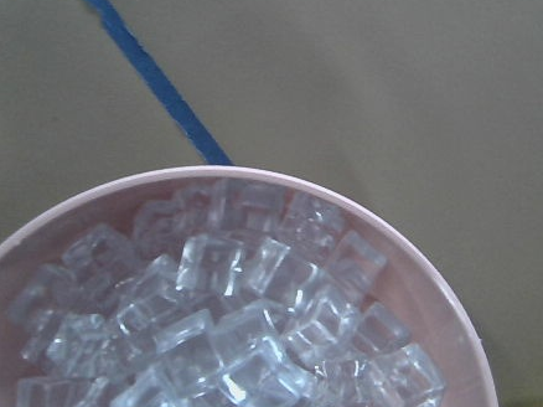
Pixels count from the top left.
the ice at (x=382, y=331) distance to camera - 24.3 centimetres
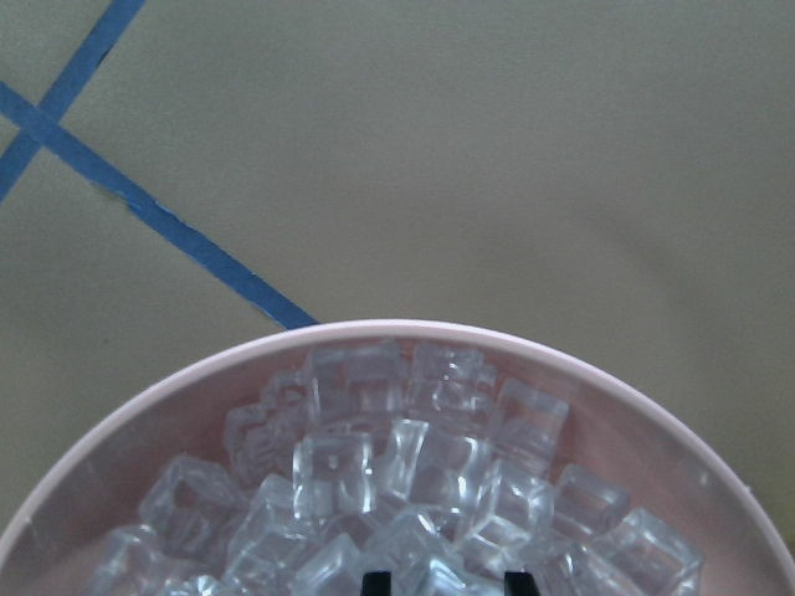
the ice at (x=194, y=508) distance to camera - 17.0 centimetres
